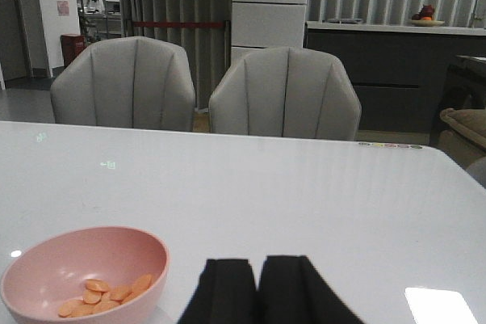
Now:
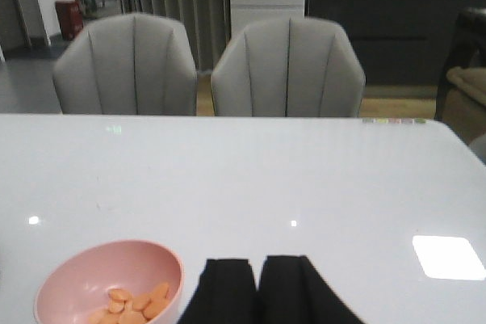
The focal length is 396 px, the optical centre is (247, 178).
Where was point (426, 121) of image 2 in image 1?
[422, 147]
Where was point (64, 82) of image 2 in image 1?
[61, 98]
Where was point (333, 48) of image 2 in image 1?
[330, 77]
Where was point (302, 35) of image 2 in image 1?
[300, 64]
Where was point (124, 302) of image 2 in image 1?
[102, 293]
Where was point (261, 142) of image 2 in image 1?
[256, 157]
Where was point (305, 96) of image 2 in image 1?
[301, 124]
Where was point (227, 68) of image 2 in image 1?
[225, 92]
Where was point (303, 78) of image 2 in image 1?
[300, 107]
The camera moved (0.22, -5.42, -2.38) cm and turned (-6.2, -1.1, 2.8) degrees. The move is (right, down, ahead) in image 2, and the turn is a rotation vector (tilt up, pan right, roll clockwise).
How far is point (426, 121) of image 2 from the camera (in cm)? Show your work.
In image 1: (422, 147)
Lens distortion: small
Without the rotation = (422, 147) rotated by (6.2, 1.1, -2.8) degrees = (431, 94)
Parallax in y = 94 - 121 = -27 px
Pixels from centre = 94 - 178 = -84 px
Depth = (focal length * move down - pixels from centre * move ahead) / parallax = (396 * (-5.42) - (-84) * (-2.38)) / (-27) = (-2146.32 - 199.92) / (-27) = -2346.24 / (-27) = 86.9 cm
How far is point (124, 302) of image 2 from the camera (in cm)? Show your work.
In image 1: (102, 293)
Lens distortion: small
Without the rotation = (102, 293) rotated by (6.2, 1.1, -2.8) degrees = (119, 254)
Parallax in y = 254 - 302 = -48 px
Pixels from centre = 254 - 178 = 76 px
Depth = (focal length * move down - pixels from centre * move ahead) / parallax = (396 * (-5.42) - 76 * (-2.38)) / (-48) = (-2146.32 - (-180.88)) / (-48) = -1965.44 / (-48) = 40.9 cm
